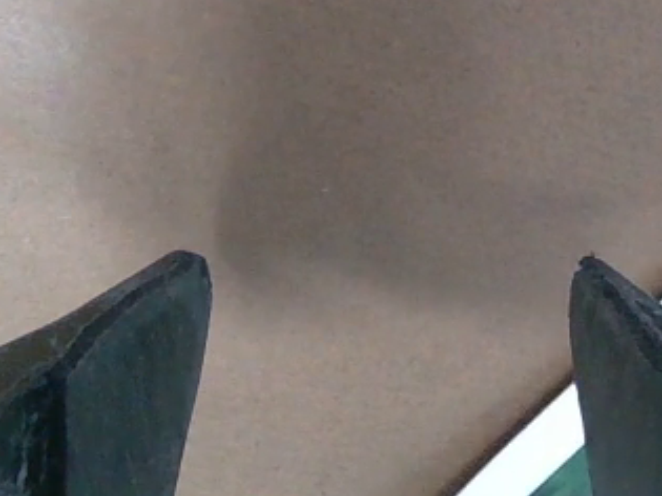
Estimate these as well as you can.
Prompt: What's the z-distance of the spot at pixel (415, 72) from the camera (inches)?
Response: approx. 5.9 inches

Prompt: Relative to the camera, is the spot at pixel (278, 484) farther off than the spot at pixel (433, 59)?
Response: yes

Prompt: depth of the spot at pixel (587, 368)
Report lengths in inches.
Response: approx. 5.2 inches

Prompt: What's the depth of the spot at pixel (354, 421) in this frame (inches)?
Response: approx. 7.5 inches

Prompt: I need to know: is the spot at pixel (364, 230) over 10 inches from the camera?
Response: no

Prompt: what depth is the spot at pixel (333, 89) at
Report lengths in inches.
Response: approx. 6.0 inches

